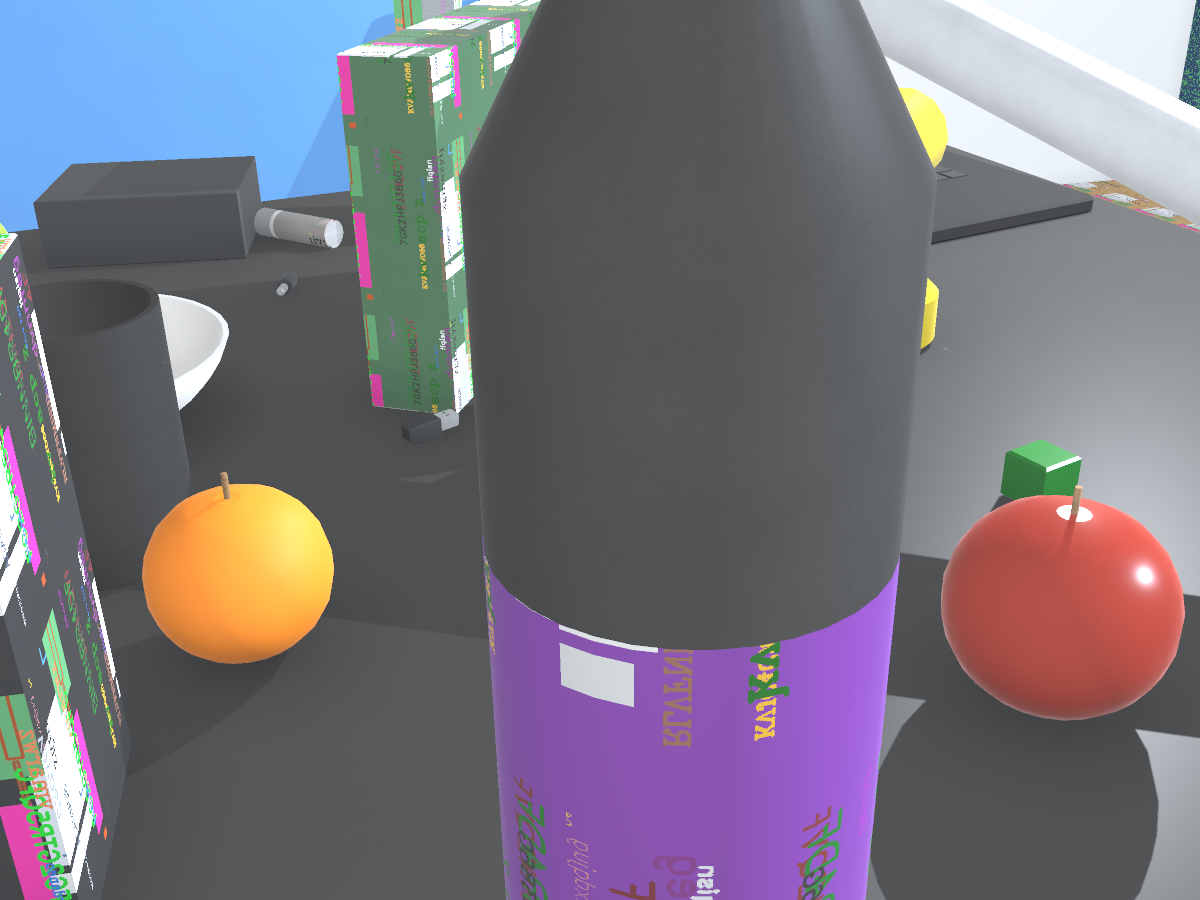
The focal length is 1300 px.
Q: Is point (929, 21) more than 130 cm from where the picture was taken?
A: no
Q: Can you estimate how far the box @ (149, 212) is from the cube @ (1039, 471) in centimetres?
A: The distance is about 64 cm.
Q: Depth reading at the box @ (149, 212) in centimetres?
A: Maybe 92 cm.
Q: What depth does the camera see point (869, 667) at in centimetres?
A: The camera is 26 cm from point (869, 667).
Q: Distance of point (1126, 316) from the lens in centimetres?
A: It's about 81 cm away.
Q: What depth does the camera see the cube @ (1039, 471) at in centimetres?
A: About 59 cm from the camera.
